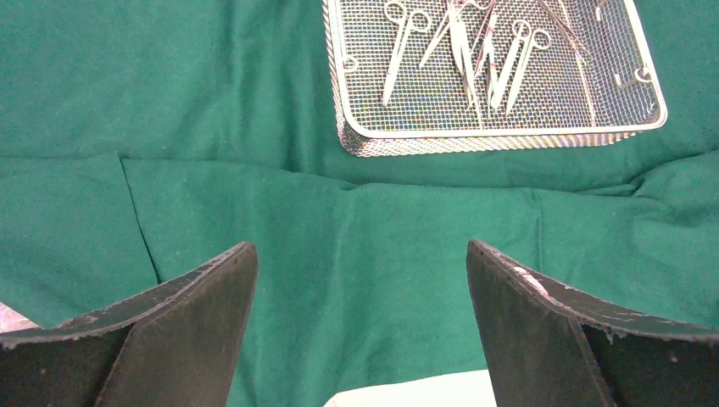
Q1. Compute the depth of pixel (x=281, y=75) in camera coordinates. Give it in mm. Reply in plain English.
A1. The z-distance from the camera to pixel (x=281, y=75) is 375 mm.

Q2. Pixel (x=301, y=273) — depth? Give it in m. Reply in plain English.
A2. The range from the camera to pixel (x=301, y=273) is 0.302 m.

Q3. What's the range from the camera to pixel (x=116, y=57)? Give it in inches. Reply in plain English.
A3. The distance from the camera to pixel (x=116, y=57) is 13.6 in.

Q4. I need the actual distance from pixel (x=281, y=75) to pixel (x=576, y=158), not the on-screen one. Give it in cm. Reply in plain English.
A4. The vector from pixel (x=281, y=75) to pixel (x=576, y=158) has a length of 34.9 cm.

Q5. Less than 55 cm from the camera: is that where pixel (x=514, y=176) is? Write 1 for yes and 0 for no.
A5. 1

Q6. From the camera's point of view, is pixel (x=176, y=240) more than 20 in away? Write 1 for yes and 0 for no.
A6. 0

